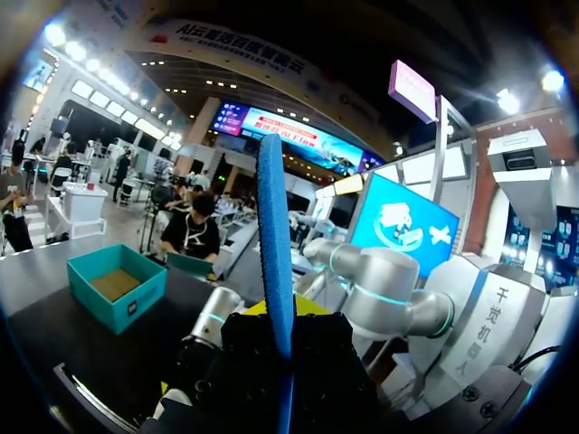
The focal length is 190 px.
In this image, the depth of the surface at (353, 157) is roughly 6.00 m.
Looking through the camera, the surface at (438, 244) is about 1.35 m away.
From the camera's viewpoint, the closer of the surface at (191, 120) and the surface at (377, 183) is the surface at (377, 183).
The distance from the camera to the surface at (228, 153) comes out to 6.38 m.
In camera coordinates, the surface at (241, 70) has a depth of 3.76 m.
